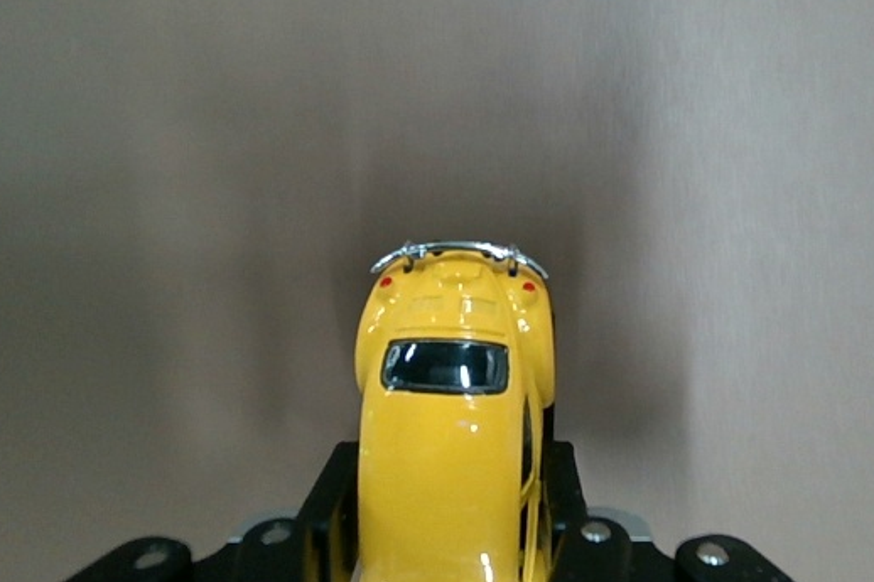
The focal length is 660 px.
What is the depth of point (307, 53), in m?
0.17
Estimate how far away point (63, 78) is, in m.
0.17
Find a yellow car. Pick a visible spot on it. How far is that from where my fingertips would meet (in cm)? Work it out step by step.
Where the fingertips would meet: at (451, 478), depth ≈ 16.4 cm
Yellow car: at (456, 341), depth ≈ 13.1 cm
Forward = object depth − fingertip depth = 13.1 − 16.4 = -3.3 cm
Right of the fingertips ≈ 0.3 cm
Down from the fingertips ≈ -4.0 cm
Distance = √(forward² + right² + down²) = √((-3.3)² + 0.3² + (-4.0)²) = 5.2 cm
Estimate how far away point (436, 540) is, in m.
0.13
